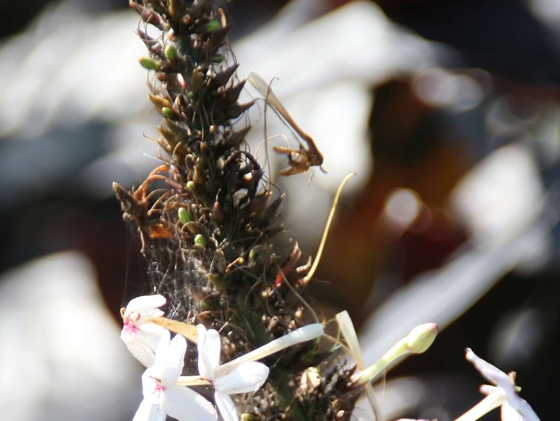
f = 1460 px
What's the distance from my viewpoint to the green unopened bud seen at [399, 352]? The green unopened bud seen at [399, 352] sits 229 millimetres from the camera.
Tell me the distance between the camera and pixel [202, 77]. Relative to the camera, pixel [202, 77] sits at a depth of 209 millimetres.
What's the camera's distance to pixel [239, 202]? The camera depth at pixel [239, 202] is 217 millimetres.
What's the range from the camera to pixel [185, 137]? Relative to the camera, pixel [185, 137] sits at a depth of 213 millimetres.
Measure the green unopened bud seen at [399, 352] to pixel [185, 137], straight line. Going straight from the green unopened bud seen at [399, 352] to pixel [185, 137] covers 48 millimetres.
